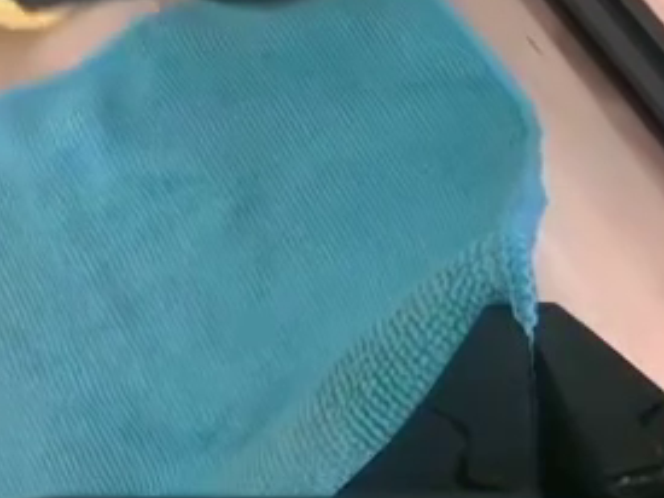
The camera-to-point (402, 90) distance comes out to 27.0 cm.
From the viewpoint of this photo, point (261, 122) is 27.6 cm away.
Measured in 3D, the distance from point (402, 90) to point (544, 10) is 5.9 cm.
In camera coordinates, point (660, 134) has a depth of 25.9 cm.
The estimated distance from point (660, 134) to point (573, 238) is 4.8 cm.
